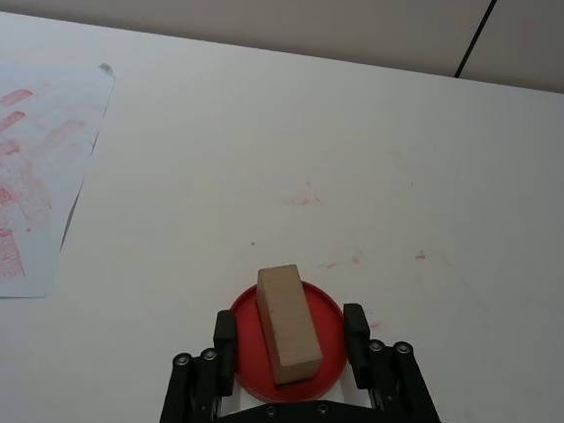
What's the camera depth reading for point <485, 269>? approximately 26.1 cm
What's the camera depth reading for point <501, 349>? approximately 23.3 cm
What's the camera depth reading for point <32, 268>? approximately 22.0 cm
